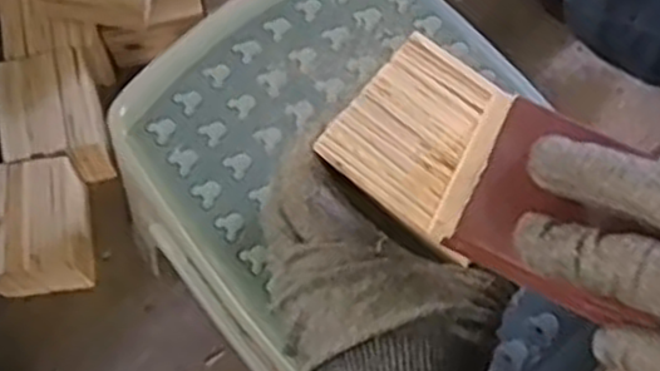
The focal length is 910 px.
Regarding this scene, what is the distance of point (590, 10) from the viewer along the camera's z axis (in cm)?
79.4

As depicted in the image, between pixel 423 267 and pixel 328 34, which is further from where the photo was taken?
pixel 328 34

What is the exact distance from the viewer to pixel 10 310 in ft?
2.694

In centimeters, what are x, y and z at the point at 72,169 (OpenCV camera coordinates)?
(-22.0, -1.3, 77.1)

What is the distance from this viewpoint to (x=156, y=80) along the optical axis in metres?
0.582

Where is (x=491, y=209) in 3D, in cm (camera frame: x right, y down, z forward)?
(6.9, 1.0, 39.6)

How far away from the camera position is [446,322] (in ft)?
1.350

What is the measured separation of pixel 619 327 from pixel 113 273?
0.554 m

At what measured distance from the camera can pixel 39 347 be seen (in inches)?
31.98

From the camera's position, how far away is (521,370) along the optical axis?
0.502 meters

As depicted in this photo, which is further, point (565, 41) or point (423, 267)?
point (565, 41)

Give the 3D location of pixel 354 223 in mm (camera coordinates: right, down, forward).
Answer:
(12, 18, 435)

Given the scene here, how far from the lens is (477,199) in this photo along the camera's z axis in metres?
0.398

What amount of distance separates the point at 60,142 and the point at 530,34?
46.7 cm

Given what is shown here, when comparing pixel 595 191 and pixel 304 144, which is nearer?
pixel 595 191

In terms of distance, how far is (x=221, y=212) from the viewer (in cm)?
52.7

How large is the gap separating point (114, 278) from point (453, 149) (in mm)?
485

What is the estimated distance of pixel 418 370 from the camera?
40.4 cm

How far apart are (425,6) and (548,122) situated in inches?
7.30

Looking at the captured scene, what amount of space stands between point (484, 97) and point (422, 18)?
0.134 m

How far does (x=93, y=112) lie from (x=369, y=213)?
1.351 ft

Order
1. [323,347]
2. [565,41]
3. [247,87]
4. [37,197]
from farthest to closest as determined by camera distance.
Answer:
[565,41], [37,197], [247,87], [323,347]

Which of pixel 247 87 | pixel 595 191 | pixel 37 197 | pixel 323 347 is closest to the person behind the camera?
pixel 595 191
